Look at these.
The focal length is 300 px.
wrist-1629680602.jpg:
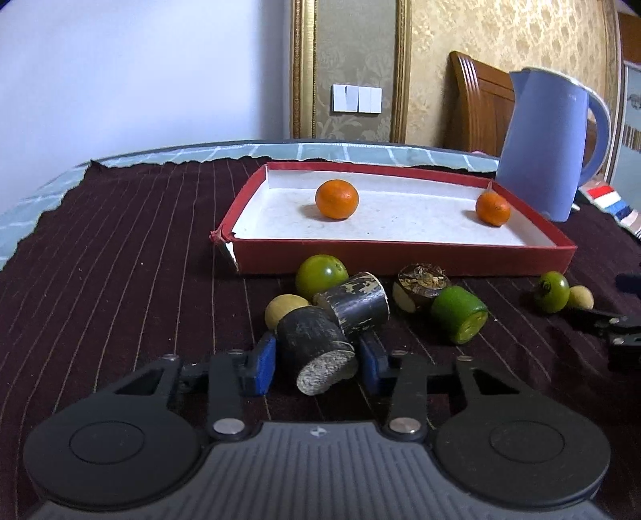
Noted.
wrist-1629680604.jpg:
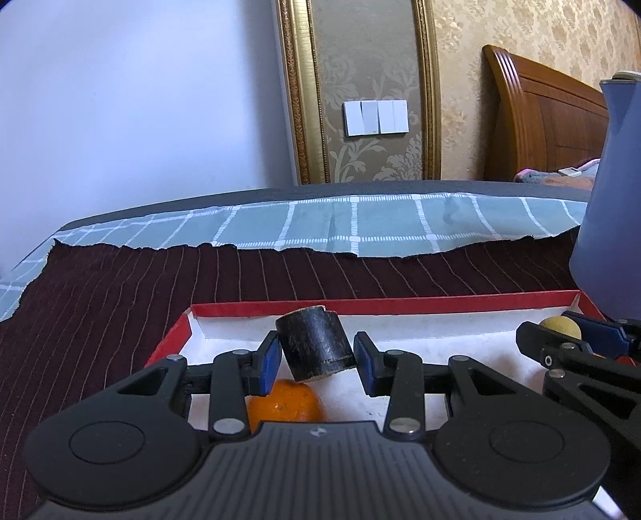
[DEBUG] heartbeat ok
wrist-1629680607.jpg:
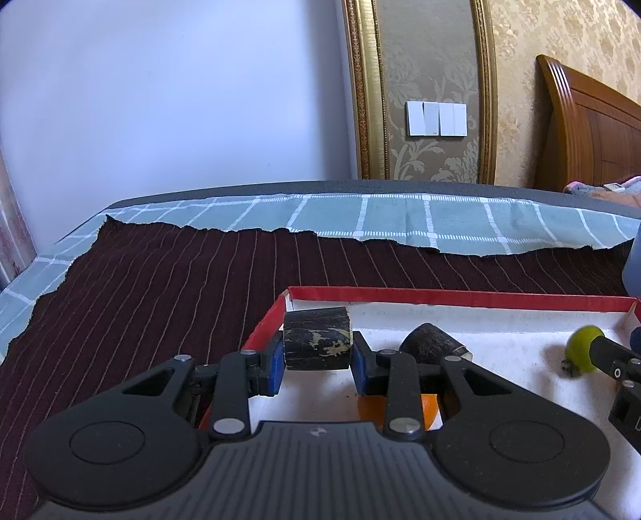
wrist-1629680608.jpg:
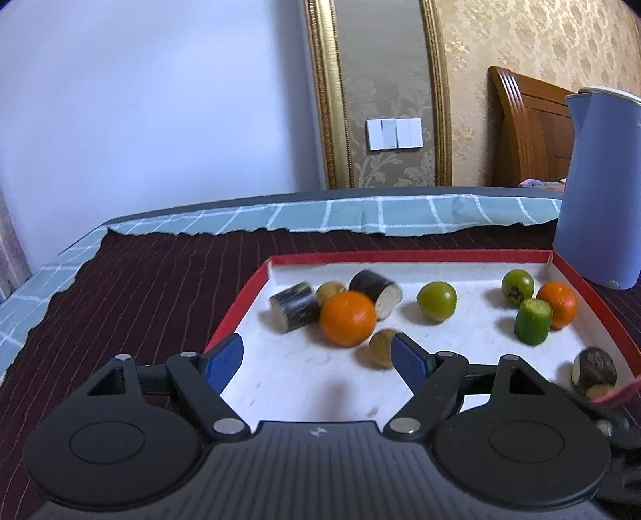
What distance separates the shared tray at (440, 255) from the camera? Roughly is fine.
28 cm
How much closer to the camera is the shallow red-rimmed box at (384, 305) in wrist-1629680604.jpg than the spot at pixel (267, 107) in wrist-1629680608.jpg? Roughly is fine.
59 cm
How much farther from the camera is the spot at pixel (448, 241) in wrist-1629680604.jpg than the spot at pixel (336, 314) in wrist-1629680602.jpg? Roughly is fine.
18 cm
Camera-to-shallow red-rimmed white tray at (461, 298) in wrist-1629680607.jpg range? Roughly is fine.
19 cm
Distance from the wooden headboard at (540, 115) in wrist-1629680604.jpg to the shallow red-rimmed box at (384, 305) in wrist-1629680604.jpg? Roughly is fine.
102 cm
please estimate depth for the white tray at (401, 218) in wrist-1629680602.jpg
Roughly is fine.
31 cm
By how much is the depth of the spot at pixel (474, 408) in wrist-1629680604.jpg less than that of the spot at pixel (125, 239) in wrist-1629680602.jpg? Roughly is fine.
21 cm
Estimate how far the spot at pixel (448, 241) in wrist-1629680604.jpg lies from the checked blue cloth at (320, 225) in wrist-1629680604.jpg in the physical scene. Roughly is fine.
16 cm
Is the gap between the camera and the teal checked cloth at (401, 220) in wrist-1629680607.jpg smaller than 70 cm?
yes
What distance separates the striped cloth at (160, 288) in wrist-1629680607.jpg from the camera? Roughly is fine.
29 cm
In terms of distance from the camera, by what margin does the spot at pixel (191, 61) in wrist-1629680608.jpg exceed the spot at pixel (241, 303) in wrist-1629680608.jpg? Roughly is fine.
44 cm
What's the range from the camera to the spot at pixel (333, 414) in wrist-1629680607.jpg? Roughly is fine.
16 cm
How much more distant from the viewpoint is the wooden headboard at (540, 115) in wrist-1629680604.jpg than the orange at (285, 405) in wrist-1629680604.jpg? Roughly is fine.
57 cm
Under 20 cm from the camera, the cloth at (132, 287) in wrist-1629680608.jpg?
no
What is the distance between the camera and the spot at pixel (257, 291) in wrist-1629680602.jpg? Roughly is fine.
21 cm
